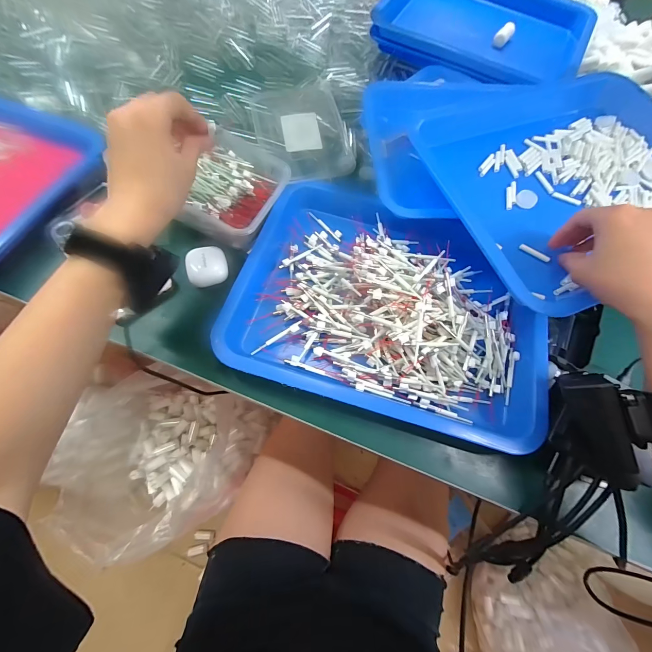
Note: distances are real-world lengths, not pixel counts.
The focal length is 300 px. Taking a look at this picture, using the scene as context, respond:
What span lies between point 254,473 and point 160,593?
60.3 cm

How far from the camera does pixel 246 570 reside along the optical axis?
0.393 m

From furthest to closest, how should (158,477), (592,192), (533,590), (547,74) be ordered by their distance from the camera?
(533,590)
(158,477)
(547,74)
(592,192)

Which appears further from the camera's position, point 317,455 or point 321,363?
point 317,455

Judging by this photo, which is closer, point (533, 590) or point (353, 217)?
point (353, 217)

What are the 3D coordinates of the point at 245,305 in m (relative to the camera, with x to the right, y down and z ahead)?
(-0.088, -0.023, 0.333)

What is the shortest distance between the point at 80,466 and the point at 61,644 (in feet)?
1.911

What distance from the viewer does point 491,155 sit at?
0.357 meters

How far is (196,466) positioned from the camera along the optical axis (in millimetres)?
674

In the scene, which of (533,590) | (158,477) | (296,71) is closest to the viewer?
(296,71)

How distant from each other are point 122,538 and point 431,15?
3.312 ft

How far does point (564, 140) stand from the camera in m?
0.371

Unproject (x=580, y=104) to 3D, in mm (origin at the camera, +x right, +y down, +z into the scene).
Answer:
(333, -290, 398)

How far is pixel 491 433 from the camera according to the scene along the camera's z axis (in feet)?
0.963

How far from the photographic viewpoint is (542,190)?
0.343 m

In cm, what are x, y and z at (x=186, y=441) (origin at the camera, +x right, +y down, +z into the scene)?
(-31.8, 26.1, 69.3)

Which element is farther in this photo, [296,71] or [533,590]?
[533,590]

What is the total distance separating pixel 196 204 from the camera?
1.066 feet

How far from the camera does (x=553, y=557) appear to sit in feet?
2.525

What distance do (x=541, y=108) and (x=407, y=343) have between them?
14.65 inches

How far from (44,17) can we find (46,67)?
105 millimetres

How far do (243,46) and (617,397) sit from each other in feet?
2.387

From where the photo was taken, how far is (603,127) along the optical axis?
385 mm
